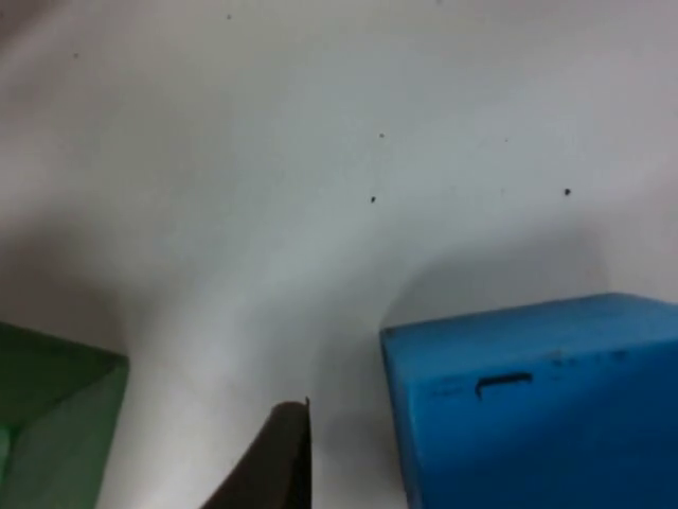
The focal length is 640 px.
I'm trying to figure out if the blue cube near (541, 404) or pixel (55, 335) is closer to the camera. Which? the blue cube near (541, 404)
